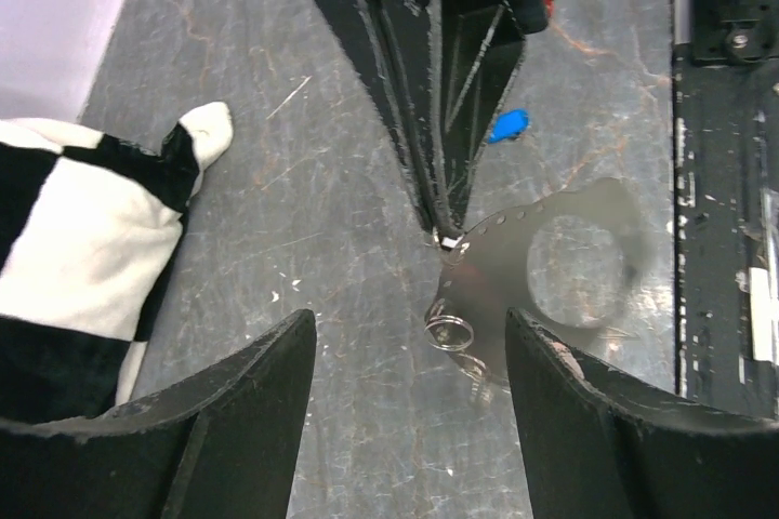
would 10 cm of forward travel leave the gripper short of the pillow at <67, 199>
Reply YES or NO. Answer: YES
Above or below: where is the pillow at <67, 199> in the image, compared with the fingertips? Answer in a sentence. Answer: The pillow at <67, 199> appears above the fingertips in the image.
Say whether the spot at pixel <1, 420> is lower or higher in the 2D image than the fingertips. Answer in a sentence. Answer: In the 2D image, the spot at pixel <1, 420> appears lower than the fingertips.
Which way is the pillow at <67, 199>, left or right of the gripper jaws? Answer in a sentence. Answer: Relative to my fingers, the pillow at <67, 199> is on my left.
